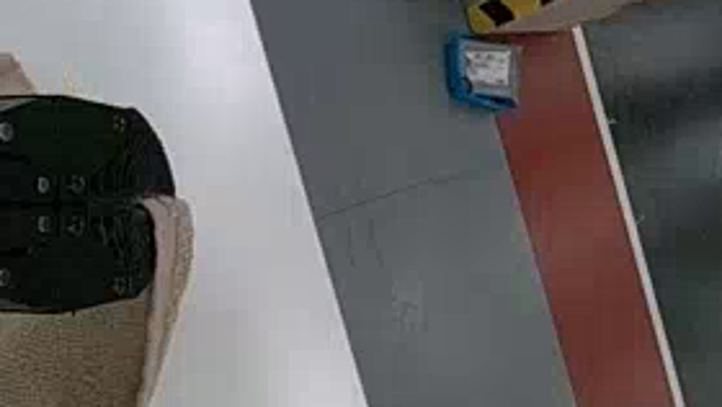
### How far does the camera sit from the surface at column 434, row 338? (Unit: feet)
5.5 feet

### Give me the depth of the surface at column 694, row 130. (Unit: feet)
11.9 feet

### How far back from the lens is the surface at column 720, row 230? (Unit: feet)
11.9 feet

